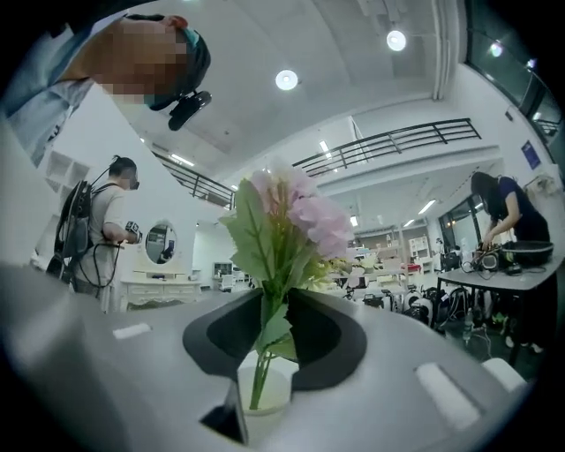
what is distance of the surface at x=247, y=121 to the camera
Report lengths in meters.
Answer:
3.833 meters
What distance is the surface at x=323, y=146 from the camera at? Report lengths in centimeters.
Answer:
481.1 centimeters
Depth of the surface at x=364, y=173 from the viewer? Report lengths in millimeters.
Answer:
2249 millimeters
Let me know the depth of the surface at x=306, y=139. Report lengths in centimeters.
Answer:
465.5 centimeters
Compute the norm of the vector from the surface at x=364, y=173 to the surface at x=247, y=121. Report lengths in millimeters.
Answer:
4052 millimeters
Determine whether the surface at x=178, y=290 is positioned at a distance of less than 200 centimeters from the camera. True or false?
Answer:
true
